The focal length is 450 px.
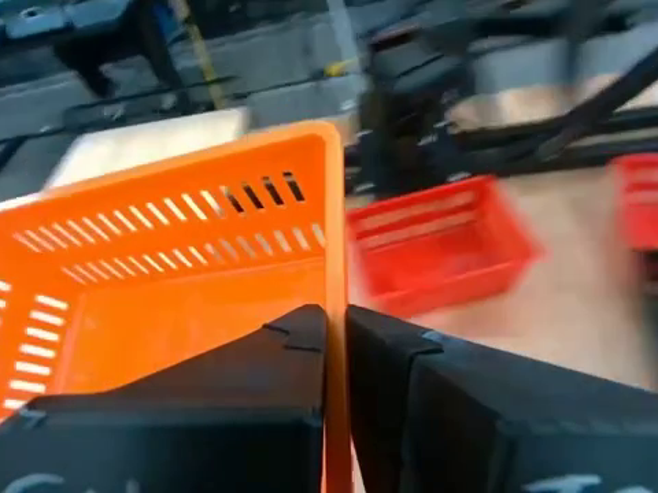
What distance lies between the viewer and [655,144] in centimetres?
47.1

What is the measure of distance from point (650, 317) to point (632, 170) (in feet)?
0.485

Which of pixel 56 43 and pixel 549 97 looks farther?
pixel 56 43

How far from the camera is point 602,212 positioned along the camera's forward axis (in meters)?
0.450

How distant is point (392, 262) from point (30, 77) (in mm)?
3047

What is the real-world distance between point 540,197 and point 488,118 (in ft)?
0.413

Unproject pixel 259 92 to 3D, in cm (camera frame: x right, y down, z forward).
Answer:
(-34.6, -76.4, 218.2)

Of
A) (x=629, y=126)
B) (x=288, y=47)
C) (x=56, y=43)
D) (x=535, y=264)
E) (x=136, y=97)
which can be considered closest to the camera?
(x=535, y=264)

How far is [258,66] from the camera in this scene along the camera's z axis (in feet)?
7.711

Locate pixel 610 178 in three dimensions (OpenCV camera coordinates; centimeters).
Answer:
(28.6, -6.9, 47.4)

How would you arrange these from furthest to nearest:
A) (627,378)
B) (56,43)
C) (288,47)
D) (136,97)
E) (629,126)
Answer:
1. (288,47)
2. (136,97)
3. (56,43)
4. (629,126)
5. (627,378)

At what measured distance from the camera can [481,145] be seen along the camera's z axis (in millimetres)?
503

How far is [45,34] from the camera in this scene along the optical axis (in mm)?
1328

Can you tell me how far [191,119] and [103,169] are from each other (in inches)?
3.83

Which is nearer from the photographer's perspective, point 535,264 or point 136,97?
point 535,264

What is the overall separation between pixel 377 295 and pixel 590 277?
18.7 centimetres

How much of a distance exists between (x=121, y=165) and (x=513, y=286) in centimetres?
38.3

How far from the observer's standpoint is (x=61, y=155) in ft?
6.943

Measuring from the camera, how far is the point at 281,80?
2.183 m

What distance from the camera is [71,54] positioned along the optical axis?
1702 millimetres

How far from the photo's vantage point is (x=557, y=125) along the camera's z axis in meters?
0.481

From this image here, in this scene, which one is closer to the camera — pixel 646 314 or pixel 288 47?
pixel 646 314

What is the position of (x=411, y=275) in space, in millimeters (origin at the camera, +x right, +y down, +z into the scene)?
(81, 29, 449)
